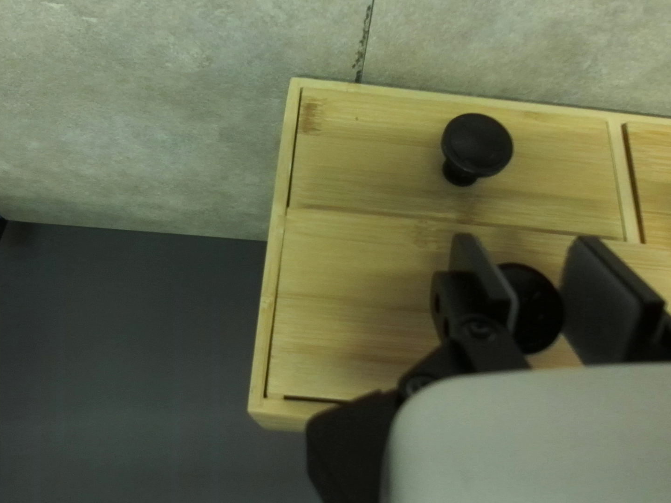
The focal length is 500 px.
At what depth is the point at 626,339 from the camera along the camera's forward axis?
127 millimetres

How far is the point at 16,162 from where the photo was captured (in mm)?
357

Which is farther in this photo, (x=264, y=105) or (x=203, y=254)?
(x=203, y=254)

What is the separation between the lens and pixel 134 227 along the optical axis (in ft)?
1.49

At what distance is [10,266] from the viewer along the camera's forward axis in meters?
0.46

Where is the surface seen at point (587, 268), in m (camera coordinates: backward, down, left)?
(-0.144, 0.005, -0.072)

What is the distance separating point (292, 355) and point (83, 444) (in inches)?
13.84

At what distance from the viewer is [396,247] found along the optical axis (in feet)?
0.65

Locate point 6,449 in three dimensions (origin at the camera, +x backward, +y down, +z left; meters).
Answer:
(-0.426, 0.172, 0.286)

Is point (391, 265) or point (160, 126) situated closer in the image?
point (391, 265)

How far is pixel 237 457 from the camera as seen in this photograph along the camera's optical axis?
0.44 metres

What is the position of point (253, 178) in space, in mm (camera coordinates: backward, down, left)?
(-355, -52, 58)

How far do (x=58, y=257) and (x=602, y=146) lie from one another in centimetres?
45.5

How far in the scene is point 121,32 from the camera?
0.771 ft

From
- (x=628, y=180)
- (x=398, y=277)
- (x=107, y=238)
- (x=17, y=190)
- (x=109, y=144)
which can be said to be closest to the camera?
(x=398, y=277)

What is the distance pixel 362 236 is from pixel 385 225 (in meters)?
0.01

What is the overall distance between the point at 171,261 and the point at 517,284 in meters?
0.38

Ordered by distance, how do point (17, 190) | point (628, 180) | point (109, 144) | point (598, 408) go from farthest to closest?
point (17, 190), point (109, 144), point (628, 180), point (598, 408)

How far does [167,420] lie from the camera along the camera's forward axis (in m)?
0.44

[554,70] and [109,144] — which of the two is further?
[109,144]

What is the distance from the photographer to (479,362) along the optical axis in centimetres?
10.4

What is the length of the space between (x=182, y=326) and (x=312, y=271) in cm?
31.0
